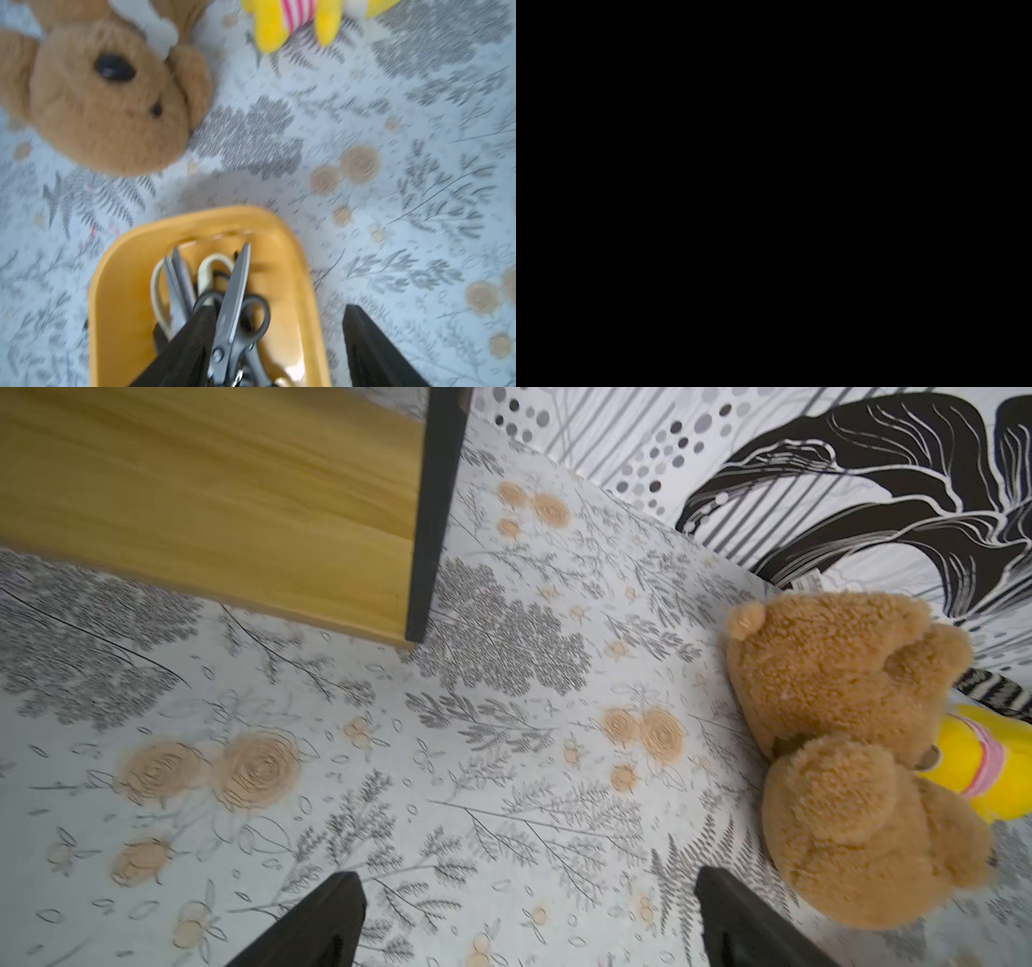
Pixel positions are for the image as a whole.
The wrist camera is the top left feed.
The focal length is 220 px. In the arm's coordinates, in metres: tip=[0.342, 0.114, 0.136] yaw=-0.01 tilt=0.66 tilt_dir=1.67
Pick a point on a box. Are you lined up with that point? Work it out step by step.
Box: pixel (123, 284)
Where the gripper would land if lowered vertically: (289, 274)
Gap right in the image ≈ -0.136 m
Gap up in the image ≈ -0.005 m
Image right, in the arm's axes = (cos(yaw), sin(yaw)) = (cos(-0.01), sin(-0.01)) = (1.000, -0.010)
Image up, in the arm's axes = (-sin(yaw), cos(yaw)) = (0.010, 1.000)
Move = gap right × image right + gap up × image up = -0.136 × (1.000, -0.010) + (-0.005) × (0.010, 1.000) = (-0.136, -0.004) m
Target = tip + move = (0.342, 0.114) + (-0.136, -0.004) = (0.206, 0.110) m
Distance to move = √((-0.136)² + (-0.004)²) = 0.136 m
Lined up (within 0.02 m)? 0.136 ≥ 0.02, so no
